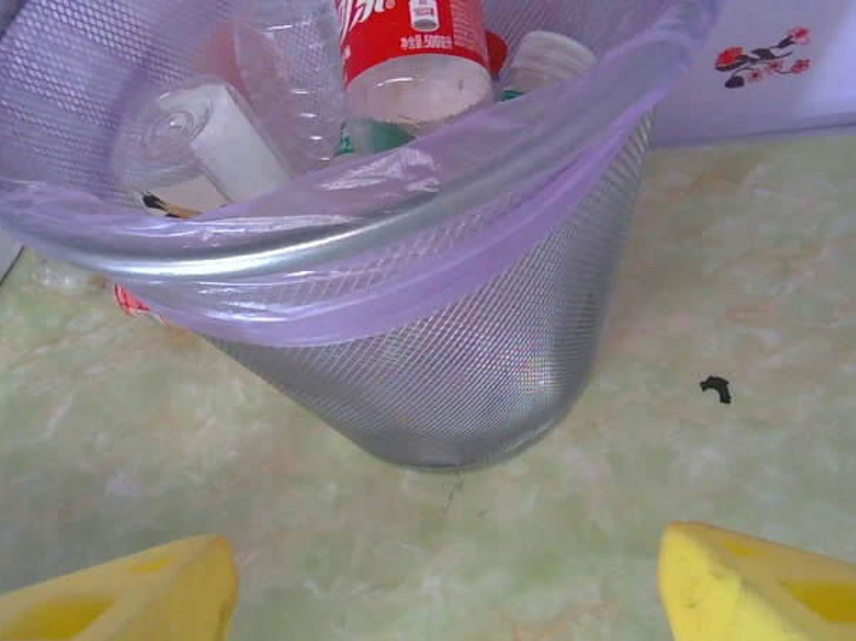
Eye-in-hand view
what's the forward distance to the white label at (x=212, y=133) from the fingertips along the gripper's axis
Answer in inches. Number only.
7.3
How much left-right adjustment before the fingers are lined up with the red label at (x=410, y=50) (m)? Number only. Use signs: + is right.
-0.011
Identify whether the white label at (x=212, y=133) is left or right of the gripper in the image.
left
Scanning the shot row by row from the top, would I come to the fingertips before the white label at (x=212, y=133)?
no
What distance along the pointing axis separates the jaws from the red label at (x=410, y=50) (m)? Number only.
0.164
